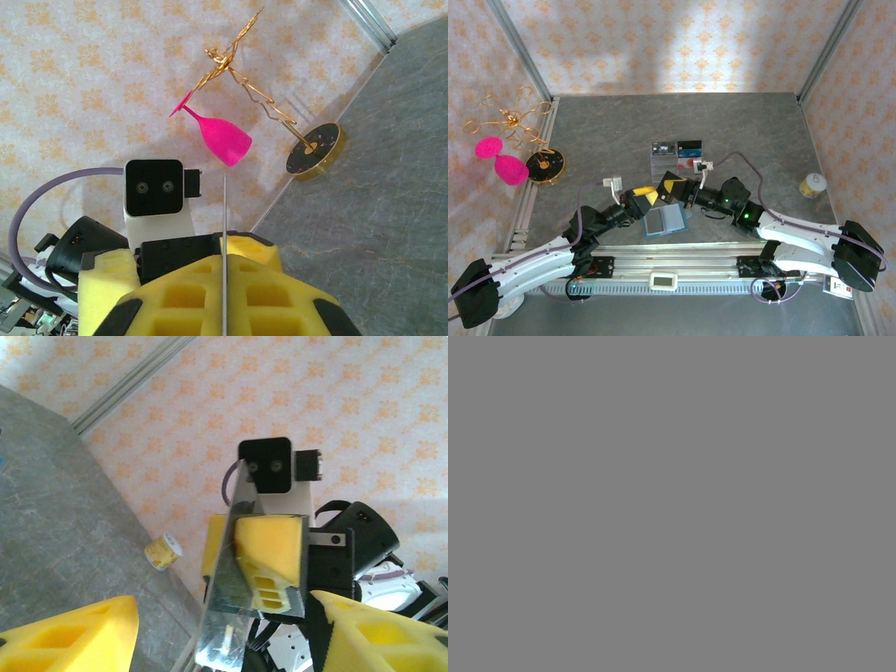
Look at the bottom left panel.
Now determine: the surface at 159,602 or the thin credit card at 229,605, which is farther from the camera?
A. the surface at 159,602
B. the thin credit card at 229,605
A
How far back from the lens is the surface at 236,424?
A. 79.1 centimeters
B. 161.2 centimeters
A
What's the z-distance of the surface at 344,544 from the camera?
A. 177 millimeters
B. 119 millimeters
A
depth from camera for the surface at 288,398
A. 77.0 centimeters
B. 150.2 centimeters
A
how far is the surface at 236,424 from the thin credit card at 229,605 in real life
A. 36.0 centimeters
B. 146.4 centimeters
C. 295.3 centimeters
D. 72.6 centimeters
D
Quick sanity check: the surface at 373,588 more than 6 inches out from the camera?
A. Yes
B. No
A
